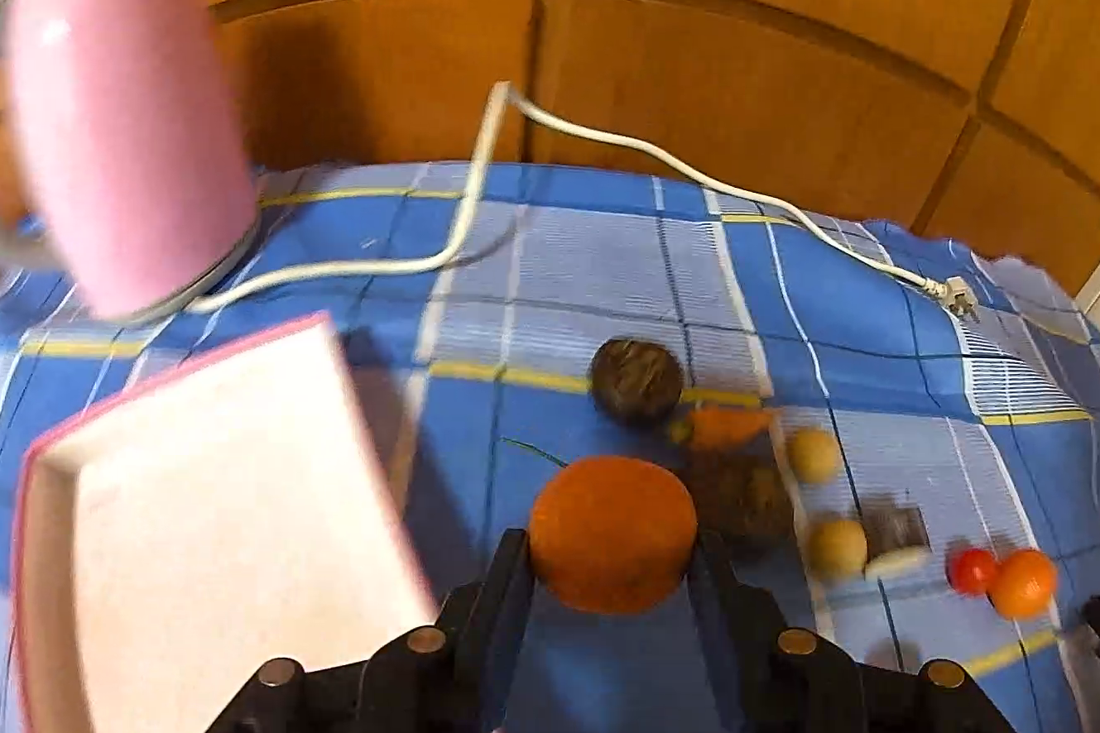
> To drag the red tomato at pixel <973, 570> toward the centre of the photo, which way should it be pulled, left or right?
left
> With y measured upward from the image's bottom edge, is the y of the small mandarin at pixel <1025, 582> less than the y of the dark brown round fruit at pixel <636, 381>?
yes
> Suppose the image is rotated 180 degrees. Which of the small mandarin at pixel <1025, 582> or the plug at pixel <963, 297> would end up nearer the top edge?
the small mandarin
> To have a horizontal scan of the image reach the plug at pixel <963, 297> only after the dark brown round fruit at pixel <636, 381>, should it begin at the right or left edge?
left
> If someone blew on the small mandarin at pixel <1025, 582> from the side facing away from the middle of the photo, which way would it drift in the image, right or left?
left
> To centre the red tomato at pixel <973, 570> by trimming the frame, which side should I trim, left or right?
left
